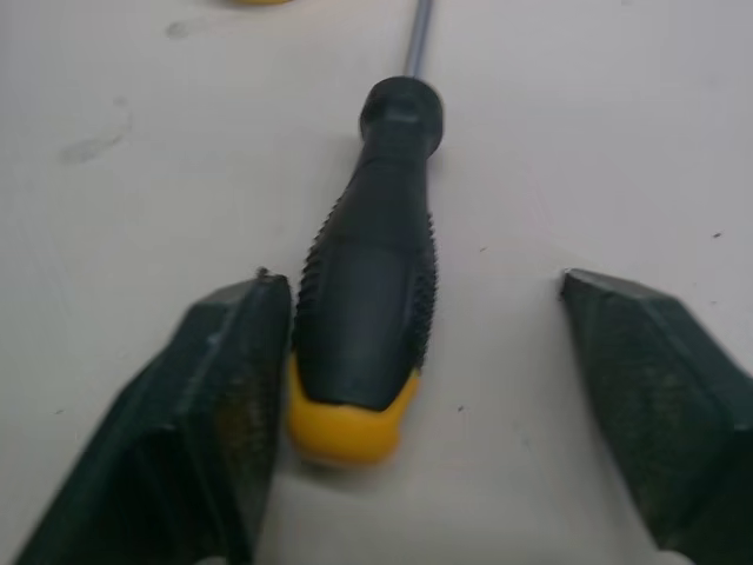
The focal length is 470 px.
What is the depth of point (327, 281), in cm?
8.5
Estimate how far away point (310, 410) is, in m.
0.077
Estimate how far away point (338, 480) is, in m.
0.087
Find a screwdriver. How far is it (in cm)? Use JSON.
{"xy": [365, 294], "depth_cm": 8.2}
